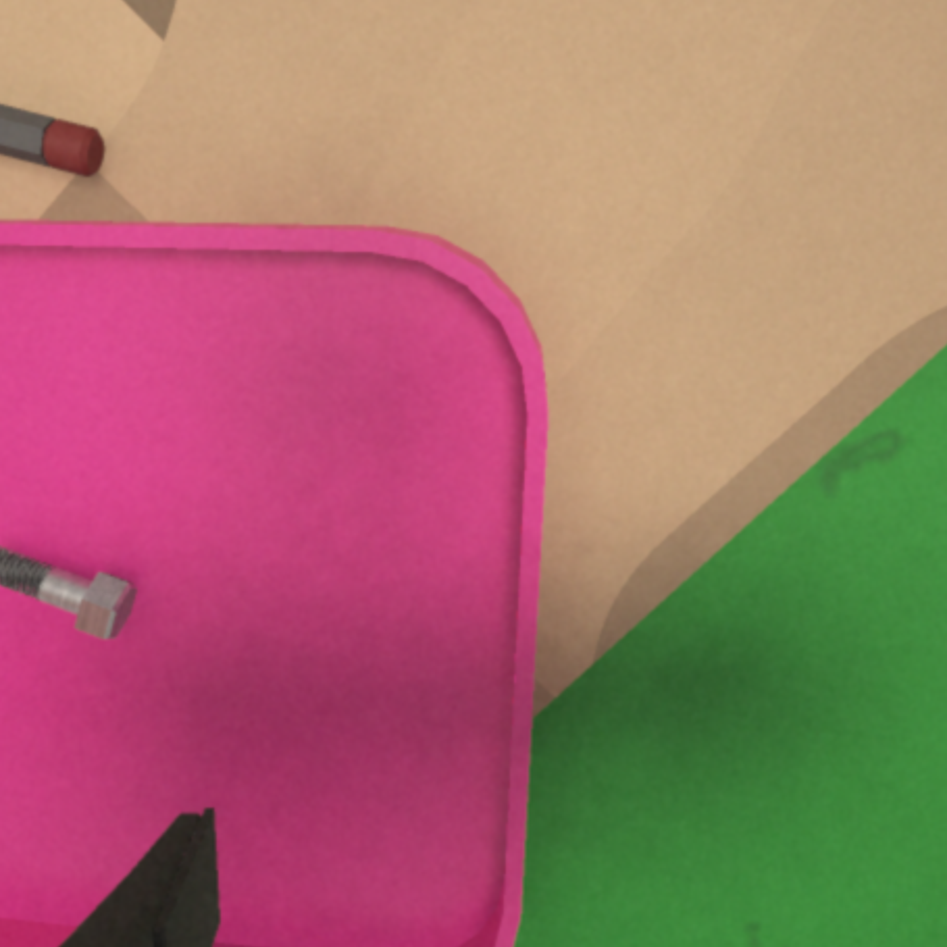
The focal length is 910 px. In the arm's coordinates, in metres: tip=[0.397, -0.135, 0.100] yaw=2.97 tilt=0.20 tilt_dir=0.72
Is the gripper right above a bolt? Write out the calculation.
Bolt: at (63, 590)
Going straight down, the gripper lands at: (563, 543)
Gap right in the image ≈ -0.103 m
Gap up in the image ≈ -0.009 m
Image right, in the arm's axes = (cos(yaw), sin(yaw)) = (cos(2.97), sin(2.97)) = (-0.985, 0.171)
Image up, in the arm's axes = (-sin(yaw), cos(yaw)) = (-0.171, -0.985)
Move = gap right * image right + gap up * image up = -0.103 * (-0.985, 0.171) + (-0.009) * (-0.171, -0.985) = (0.103, -0.009) m
Target = tip + move = (0.397, -0.135) + (0.103, -0.009) = (0.500, -0.144) m
Distance to move = sqrt(0.103^2 + (-0.009)^2) = 0.103 m
Lined up (within 0.02 m)? 0.103 >= 0.02, so no
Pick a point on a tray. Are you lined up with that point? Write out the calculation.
Tray: at (175, 471)
Going straight down, the gripper lands at: (563, 543)
Gap right in the image ≈ -0.080 m
Gap up in the image ≈ 0.015 m
Image right, in the arm's axes = (cos(yaw), sin(yaw)) = (cos(2.97), sin(2.97)) = (-0.985, 0.171)
Image up, in the arm's axes = (-sin(yaw), cos(yaw)) = (-0.171, -0.985)
Move = gap right * image right + gap up * image up = -0.080 * (-0.985, 0.171) + 0.015 * (-0.171, -0.985) = (0.076, -0.028) m
Target = tip + move = (0.397, -0.135) + (0.076, -0.028) = (0.473, -0.163) m
Distance to move = sqrt(0.076^2 + (-0.028)^2) = 0.081 m
Lined up (within 0.02 m)? 0.081 >= 0.02, so no
